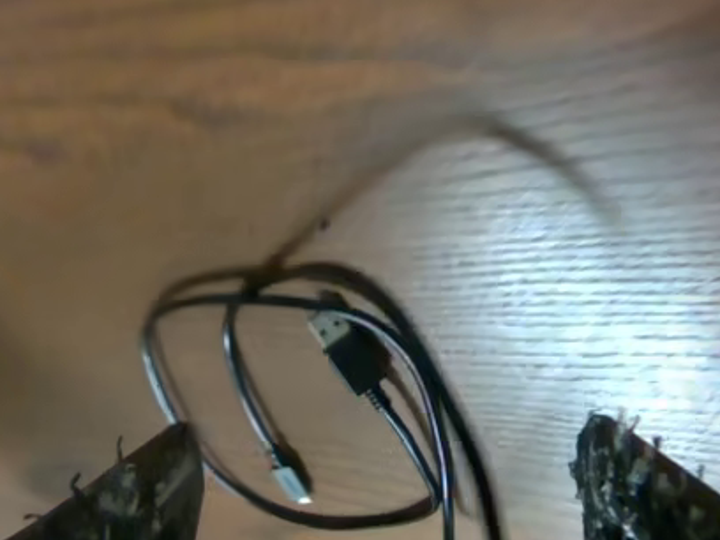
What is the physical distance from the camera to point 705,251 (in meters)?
0.144

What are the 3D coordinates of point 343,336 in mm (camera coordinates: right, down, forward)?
(-6, 24, 205)

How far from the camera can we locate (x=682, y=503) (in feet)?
0.212

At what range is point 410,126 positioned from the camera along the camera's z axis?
161mm

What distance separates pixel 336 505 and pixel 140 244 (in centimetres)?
14.7

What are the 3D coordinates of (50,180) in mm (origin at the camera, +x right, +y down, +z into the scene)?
(-125, -36, 234)

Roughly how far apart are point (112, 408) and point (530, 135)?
257 millimetres

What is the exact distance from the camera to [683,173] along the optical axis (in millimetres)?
138

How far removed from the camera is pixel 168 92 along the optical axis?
189 mm

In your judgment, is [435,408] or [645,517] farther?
[435,408]

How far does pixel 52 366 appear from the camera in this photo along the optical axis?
30.7 cm

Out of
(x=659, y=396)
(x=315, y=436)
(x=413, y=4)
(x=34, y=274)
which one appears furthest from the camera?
(x=34, y=274)

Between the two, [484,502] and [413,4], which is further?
[484,502]

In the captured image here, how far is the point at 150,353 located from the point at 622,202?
0.209 metres

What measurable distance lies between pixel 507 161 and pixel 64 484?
36.3 centimetres

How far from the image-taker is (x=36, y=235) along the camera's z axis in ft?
0.840

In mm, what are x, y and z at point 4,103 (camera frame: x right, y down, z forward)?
(-136, -64, 223)

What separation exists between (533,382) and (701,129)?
92mm

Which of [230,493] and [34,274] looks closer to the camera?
[34,274]

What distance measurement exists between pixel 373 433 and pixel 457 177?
11.7 centimetres

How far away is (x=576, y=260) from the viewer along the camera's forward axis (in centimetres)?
16.0

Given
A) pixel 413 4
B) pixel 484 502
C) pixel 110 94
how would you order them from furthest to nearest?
pixel 484 502, pixel 110 94, pixel 413 4

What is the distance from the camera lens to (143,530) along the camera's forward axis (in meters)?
0.071
